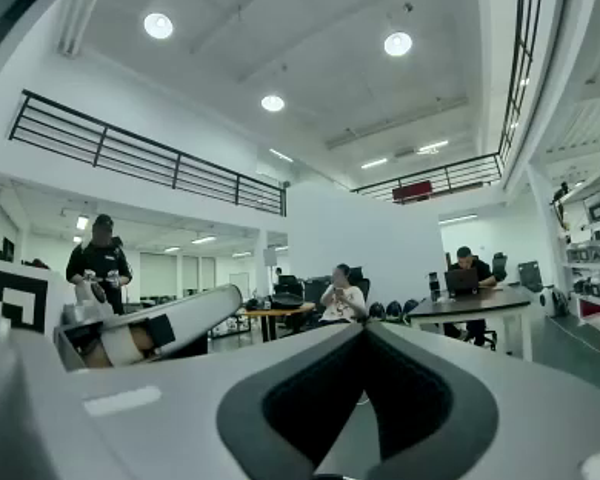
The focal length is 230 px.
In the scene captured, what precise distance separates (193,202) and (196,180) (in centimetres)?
57.3

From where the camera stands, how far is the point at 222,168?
196.81 inches

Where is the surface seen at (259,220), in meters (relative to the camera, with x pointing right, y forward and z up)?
(-0.946, 5.507, 0.434)

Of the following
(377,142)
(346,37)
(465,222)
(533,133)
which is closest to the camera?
(533,133)

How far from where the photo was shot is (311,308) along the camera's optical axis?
248.3cm

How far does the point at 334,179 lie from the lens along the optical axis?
8687 mm

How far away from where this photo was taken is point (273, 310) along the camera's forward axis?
2494mm

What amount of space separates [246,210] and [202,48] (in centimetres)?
373.1

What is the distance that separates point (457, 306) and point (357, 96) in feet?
20.069

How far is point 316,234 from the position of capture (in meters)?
5.398

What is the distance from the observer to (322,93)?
549.9 cm

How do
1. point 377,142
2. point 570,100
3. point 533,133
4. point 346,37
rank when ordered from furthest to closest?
point 377,142
point 346,37
point 533,133
point 570,100

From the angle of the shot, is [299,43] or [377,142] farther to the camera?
[377,142]

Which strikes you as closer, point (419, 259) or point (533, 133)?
point (533, 133)

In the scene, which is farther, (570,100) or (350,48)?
(350,48)

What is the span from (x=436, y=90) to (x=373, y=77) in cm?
188.8

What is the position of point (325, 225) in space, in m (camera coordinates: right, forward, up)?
(0.564, 5.277, 0.329)

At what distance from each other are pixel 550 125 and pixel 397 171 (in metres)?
7.568

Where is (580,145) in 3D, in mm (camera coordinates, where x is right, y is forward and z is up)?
(4382, 1752, 1462)

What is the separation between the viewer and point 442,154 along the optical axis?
743.1 centimetres

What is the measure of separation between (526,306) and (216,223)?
16.504 ft

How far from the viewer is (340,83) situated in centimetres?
511.6

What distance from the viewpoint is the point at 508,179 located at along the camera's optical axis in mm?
3363
